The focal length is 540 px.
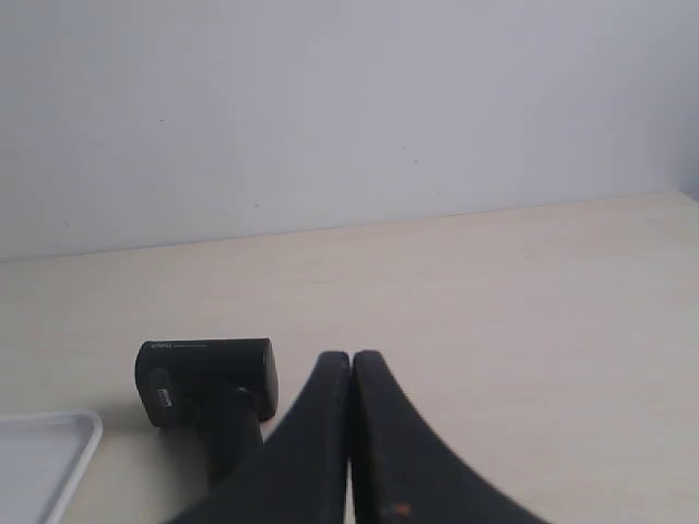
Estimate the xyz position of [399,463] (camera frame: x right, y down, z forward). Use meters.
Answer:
(0.007, 0.031, 0.074)

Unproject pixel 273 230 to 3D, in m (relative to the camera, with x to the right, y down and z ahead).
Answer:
(-0.097, -0.012, 0.701)

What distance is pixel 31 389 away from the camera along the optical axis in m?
0.459

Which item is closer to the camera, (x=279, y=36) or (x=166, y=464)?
(x=166, y=464)

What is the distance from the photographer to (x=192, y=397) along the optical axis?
0.372 m

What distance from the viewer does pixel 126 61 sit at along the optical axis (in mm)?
590

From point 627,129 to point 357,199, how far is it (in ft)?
1.092

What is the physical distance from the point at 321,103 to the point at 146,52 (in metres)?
0.195

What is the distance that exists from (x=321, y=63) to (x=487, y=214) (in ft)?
0.896

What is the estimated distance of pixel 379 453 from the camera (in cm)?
7.7

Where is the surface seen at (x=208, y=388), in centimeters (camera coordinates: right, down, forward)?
(-9.5, 10.1, 36.8)

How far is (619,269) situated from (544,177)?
0.179m

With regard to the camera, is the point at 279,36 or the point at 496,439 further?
the point at 279,36

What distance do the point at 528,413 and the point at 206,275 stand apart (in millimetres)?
374

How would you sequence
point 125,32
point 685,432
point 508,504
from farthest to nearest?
point 125,32 > point 685,432 > point 508,504

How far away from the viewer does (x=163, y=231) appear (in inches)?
27.38

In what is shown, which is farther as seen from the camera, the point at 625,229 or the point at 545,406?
the point at 625,229

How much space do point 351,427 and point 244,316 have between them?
439 mm

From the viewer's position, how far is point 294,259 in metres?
0.621

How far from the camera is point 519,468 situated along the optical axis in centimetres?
33.9

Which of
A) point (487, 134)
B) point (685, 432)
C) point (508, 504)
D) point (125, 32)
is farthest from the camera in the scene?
point (487, 134)

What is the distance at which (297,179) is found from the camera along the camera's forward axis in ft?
2.184

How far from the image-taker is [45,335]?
53.1cm
